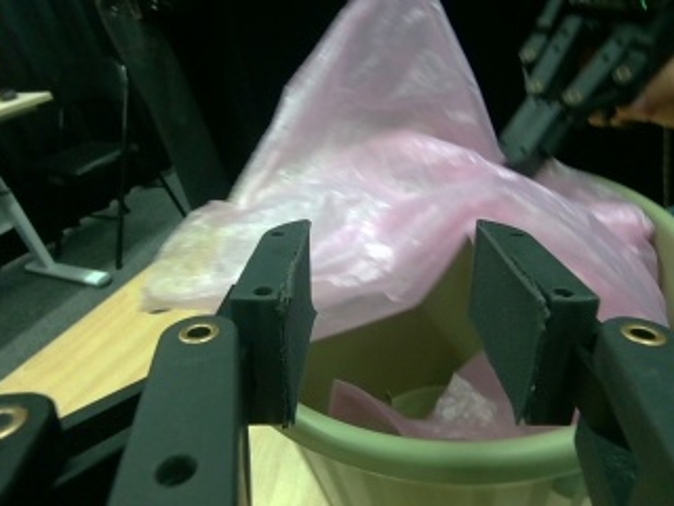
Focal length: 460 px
**Question:** What depth does the camera see the spot at pixel [512, 458] at? (in m)
**Answer:** 0.13 metres

**Question:** The spot at pixel [148, 199] nearer to the lens than the spot at pixel [24, 266]? Reply YES or NO.
**Answer:** NO

**Question:** How far is the spot at pixel [607, 209] to the spot at pixel [148, 199]? (in m)
**Answer:** 2.65 metres

**Question:** Tell me how far it is between the spot at pixel [270, 30] and the spot at pixel [512, 458]. (in m)
**Answer:** 1.37 metres

**Question:** how far away is the spot at pixel [129, 112] from the camera in this shot
(in m)
**Answer:** 1.94 metres

**Question:** What's the distance from my viewpoint to the spot at pixel [270, 30]? (in m)
**Answer:** 1.29 metres

**Question:** Distance, the spot at pixel [255, 146] to the spot at pixel [129, 112]? (in m)
**Answer:** 0.73 metres

**Question:** Looking at this photo, is the spot at pixel [255, 146] farther from the camera than the spot at pixel [607, 209]? Reply YES or NO.
**Answer:** YES

